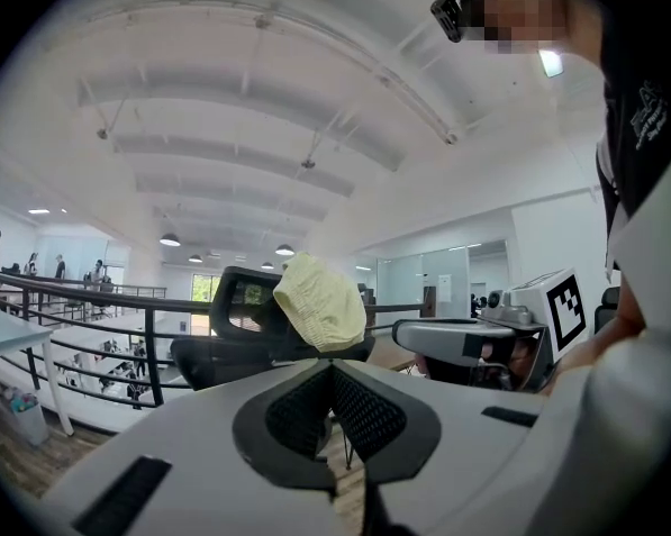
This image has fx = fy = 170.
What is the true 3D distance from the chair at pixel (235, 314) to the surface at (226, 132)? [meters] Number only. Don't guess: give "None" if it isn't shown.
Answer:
3.63
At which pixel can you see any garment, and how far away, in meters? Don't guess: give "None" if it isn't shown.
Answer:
(319, 301), 0.21 m
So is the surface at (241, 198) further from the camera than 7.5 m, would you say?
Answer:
no
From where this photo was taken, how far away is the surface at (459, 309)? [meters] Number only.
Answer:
3.62
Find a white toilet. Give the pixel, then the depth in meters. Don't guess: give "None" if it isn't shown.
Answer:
None
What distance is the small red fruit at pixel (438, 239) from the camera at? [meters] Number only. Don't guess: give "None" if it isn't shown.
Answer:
None
